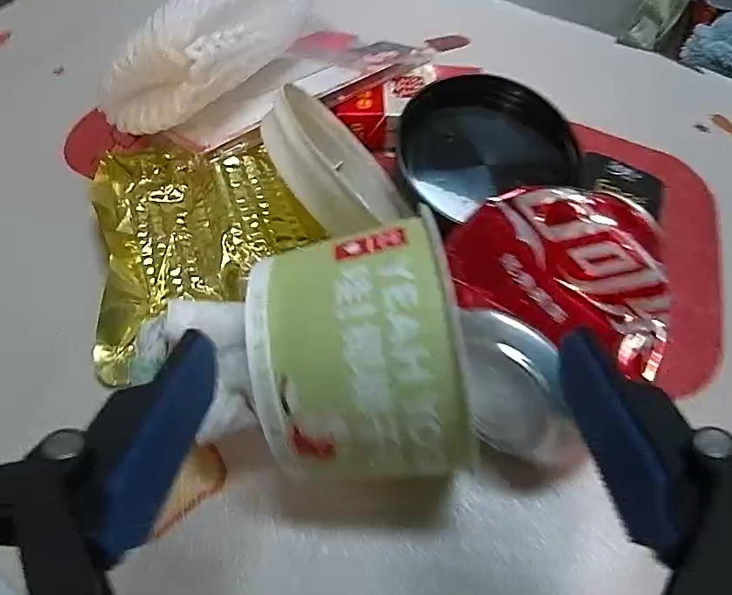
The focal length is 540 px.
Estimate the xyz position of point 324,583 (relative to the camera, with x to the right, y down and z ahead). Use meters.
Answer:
(-0.014, 0.096, 0.161)

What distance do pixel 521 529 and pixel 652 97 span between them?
0.320 meters

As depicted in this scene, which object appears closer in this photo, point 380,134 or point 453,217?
point 453,217

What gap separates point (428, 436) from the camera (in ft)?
0.433

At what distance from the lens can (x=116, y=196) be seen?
0.228 meters

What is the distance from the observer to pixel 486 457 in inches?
7.39

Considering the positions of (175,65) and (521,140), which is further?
(521,140)

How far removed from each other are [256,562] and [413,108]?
209mm

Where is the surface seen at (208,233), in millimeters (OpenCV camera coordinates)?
(-66, -25, 218)

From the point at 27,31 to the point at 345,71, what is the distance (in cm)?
31.9

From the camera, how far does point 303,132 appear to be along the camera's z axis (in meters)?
0.181

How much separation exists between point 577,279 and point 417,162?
93 millimetres

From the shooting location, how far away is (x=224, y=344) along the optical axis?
0.526 feet

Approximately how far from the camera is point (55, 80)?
1.050 feet

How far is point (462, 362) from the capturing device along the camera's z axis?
127mm

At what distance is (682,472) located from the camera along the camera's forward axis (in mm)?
71

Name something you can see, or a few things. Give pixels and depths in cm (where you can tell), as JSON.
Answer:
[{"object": "crushed red can", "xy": [564, 267], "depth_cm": 18.9}, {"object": "black lid", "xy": [483, 151], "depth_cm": 24.6}, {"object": "white foam net", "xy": [208, 48]}, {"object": "green yogurt cup", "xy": [364, 355], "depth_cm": 13.0}, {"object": "cream lid", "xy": [329, 161]}, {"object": "gold foil wrapper", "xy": [179, 233], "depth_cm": 21.9}]

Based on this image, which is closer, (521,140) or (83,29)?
(521,140)
